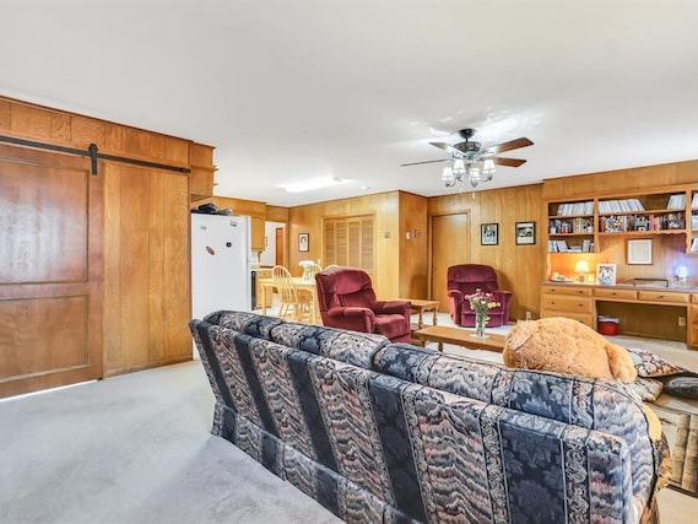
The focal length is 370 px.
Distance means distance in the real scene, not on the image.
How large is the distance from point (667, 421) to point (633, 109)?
2.34 metres

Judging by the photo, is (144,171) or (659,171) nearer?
(144,171)

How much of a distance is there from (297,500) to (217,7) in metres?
2.36

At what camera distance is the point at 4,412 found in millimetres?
2634

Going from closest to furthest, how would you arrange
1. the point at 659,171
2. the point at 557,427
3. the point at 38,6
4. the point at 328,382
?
the point at 557,427, the point at 328,382, the point at 38,6, the point at 659,171

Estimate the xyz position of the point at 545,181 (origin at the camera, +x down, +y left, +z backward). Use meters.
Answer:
(-1.21, -2.93, -5.56)

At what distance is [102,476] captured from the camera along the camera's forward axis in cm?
189

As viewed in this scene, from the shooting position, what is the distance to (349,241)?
7.62 meters

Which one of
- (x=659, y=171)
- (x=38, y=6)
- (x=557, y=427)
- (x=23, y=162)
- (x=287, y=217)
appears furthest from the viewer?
(x=287, y=217)

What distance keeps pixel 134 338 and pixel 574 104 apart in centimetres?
430

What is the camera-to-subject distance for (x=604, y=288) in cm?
486

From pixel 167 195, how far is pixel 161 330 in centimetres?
134

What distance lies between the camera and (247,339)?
70.6 inches

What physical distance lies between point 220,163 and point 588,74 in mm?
4031

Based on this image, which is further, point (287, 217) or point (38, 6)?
point (287, 217)

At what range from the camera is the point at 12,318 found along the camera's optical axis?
114 inches

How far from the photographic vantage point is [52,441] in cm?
224

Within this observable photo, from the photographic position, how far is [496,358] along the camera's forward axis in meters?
4.03

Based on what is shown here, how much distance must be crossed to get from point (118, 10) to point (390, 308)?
3.49 m

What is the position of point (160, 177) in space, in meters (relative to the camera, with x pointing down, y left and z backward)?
(-0.83, 1.86, -3.66)

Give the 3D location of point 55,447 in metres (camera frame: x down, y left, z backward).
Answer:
(1.08, 1.71, -2.17)

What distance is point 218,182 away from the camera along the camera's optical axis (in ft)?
19.5

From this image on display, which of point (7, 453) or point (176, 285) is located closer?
point (7, 453)
